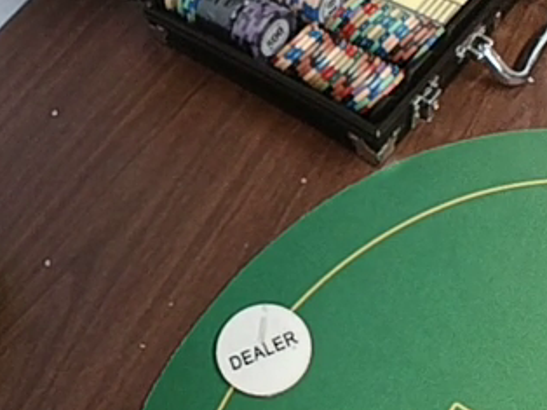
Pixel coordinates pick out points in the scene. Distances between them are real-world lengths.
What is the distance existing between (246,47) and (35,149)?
0.532ft

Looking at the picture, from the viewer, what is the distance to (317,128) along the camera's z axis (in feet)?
1.154

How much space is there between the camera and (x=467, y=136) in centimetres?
33.8

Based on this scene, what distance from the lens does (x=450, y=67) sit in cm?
34.0

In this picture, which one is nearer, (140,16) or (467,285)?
(467,285)

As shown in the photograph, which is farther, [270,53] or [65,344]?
[270,53]

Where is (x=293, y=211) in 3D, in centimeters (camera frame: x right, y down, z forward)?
(1.1, 0.4, 32.9)

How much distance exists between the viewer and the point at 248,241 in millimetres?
323

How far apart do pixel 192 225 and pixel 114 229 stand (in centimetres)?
4.9

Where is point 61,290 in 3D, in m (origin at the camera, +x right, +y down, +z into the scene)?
(-0.123, 0.050, 0.323)

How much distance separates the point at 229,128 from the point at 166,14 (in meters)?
0.098

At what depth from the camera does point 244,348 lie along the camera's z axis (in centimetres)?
28.6

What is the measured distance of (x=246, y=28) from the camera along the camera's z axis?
14.09 inches

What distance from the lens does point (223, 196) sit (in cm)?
34.1

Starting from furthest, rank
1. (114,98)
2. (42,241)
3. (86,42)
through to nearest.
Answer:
(86,42)
(114,98)
(42,241)

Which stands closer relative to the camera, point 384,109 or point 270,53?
point 384,109

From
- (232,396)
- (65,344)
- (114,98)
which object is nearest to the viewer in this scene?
(232,396)

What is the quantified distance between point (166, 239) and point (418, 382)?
0.525ft

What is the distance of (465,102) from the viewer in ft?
1.153

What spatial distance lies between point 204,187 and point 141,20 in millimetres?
176

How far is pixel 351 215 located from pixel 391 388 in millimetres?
97

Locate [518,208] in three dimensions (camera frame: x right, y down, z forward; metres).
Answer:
(0.136, 0.002, 0.306)

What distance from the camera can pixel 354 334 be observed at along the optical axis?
11.22 inches
